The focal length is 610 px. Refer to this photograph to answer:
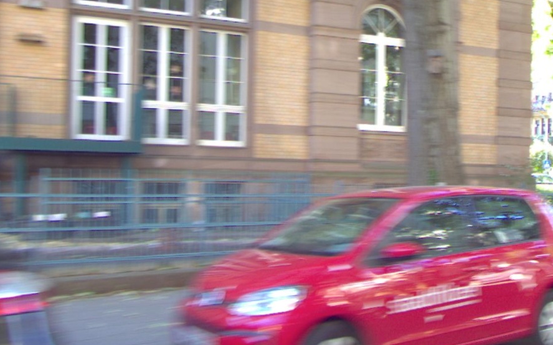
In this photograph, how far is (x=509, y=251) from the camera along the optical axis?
5.02 meters

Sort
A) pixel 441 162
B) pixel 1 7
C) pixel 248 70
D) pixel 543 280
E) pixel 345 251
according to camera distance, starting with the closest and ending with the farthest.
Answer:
pixel 345 251 < pixel 543 280 < pixel 441 162 < pixel 1 7 < pixel 248 70

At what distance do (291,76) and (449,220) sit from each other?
931 centimetres

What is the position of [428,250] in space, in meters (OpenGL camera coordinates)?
(1.15, -0.57, -4.61)

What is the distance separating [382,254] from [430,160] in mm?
6328

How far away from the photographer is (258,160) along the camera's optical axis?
13.7 meters

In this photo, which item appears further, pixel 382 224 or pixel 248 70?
pixel 248 70

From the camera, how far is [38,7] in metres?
12.1

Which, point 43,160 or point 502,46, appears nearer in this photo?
point 43,160

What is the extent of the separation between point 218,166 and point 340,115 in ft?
10.1

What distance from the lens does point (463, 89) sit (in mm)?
15759

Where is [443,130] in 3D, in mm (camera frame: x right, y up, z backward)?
(2809, 686, -10196)

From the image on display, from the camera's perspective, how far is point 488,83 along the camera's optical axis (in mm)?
16054

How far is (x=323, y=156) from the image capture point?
14.1 metres

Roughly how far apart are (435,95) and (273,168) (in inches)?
183

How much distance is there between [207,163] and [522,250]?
357 inches

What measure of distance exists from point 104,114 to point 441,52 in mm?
5950

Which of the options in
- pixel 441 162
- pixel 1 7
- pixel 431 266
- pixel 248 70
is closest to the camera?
pixel 431 266

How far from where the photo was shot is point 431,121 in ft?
33.4

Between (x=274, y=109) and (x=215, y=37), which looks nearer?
(x=274, y=109)

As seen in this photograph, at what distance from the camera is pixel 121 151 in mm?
11795

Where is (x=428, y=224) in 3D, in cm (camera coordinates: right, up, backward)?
(158, -52, -631)

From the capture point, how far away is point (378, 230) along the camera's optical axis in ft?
14.7
